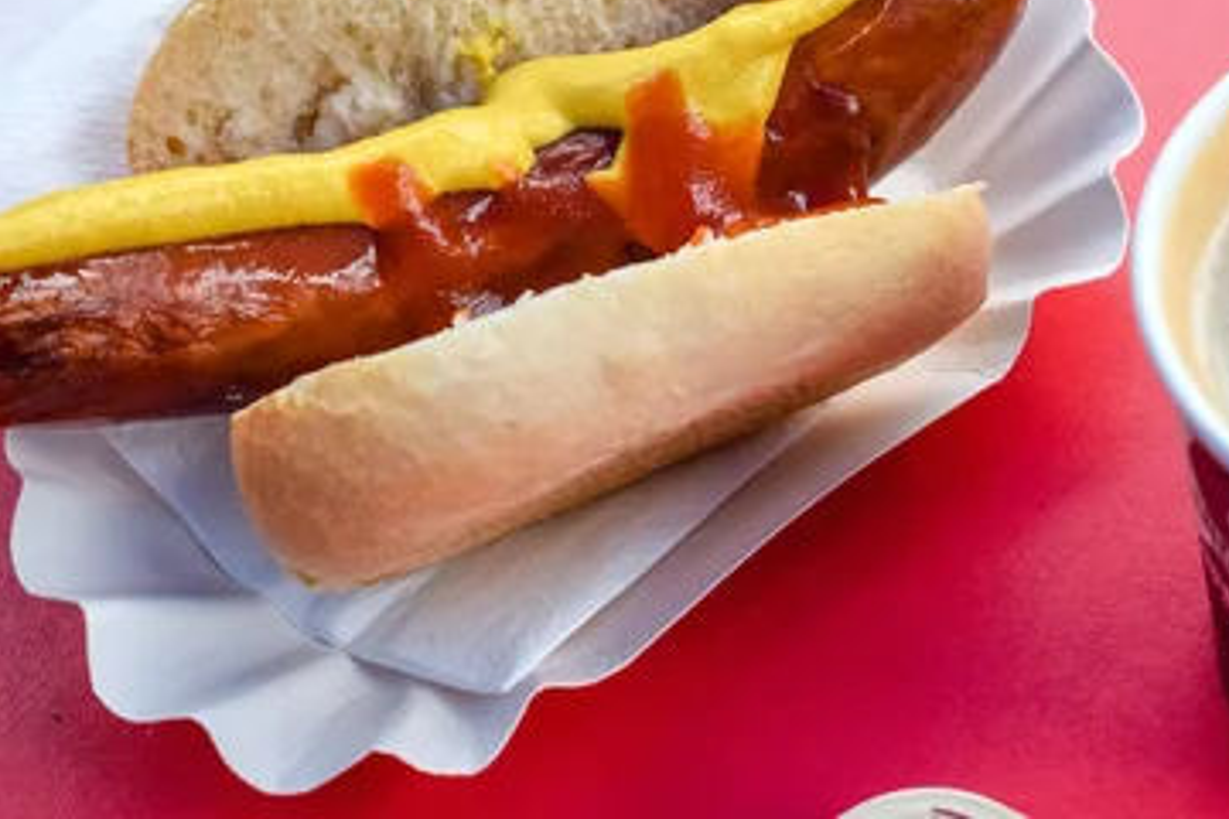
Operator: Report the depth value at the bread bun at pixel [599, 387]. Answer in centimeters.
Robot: The camera is 45.2 centimeters from the bread bun at pixel [599, 387].
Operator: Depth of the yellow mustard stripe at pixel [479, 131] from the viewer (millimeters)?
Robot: 480 millimeters.
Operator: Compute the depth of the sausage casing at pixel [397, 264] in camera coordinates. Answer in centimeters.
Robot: Approximately 46.5 centimeters.
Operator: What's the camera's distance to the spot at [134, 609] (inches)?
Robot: That's 18.6 inches.
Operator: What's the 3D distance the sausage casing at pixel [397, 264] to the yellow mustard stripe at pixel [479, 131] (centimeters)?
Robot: Looks like 2.5 centimeters.
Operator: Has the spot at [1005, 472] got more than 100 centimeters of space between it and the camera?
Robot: No.
